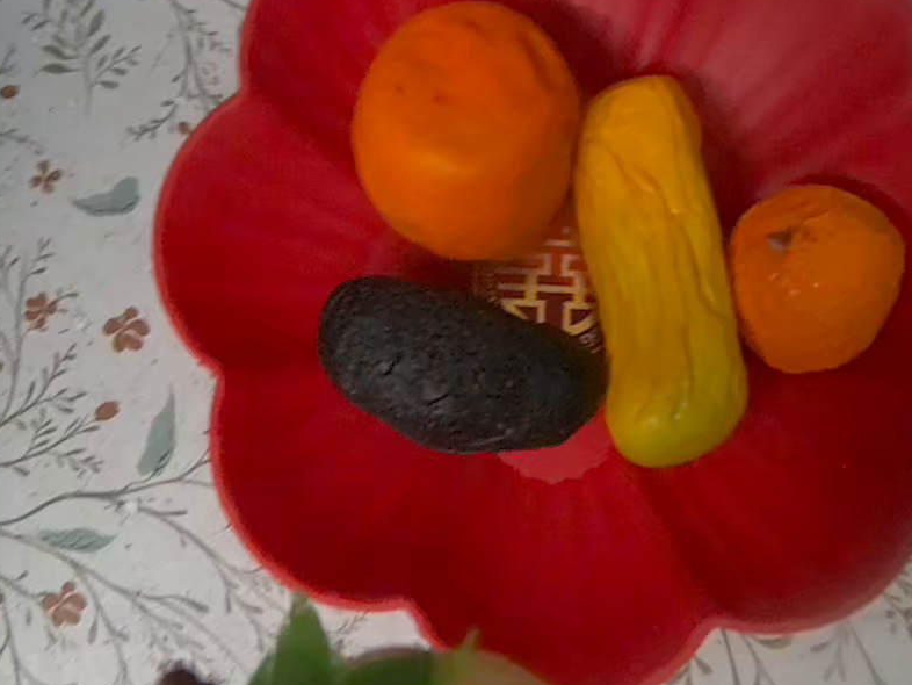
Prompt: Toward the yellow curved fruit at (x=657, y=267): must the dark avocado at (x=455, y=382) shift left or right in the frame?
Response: right

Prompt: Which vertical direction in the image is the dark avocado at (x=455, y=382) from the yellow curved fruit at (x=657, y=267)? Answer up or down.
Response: down

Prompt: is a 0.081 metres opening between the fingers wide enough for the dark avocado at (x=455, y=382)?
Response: yes

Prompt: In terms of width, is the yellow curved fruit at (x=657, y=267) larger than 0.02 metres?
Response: yes

